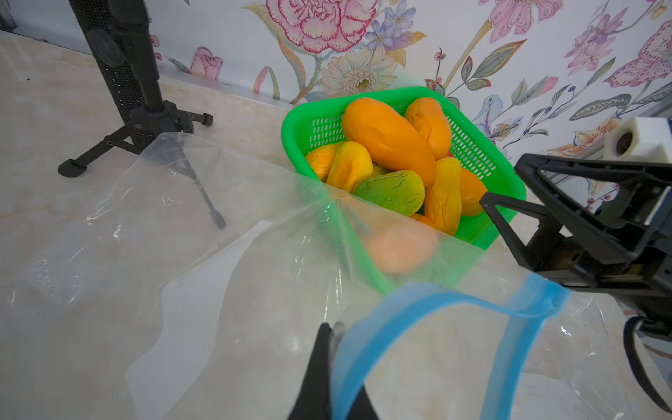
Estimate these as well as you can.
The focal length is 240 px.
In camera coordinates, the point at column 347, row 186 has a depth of 0.29 meters.
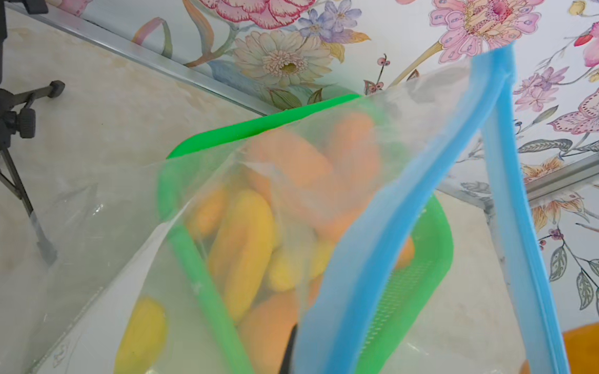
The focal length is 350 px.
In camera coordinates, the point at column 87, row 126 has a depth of 0.37 meters.
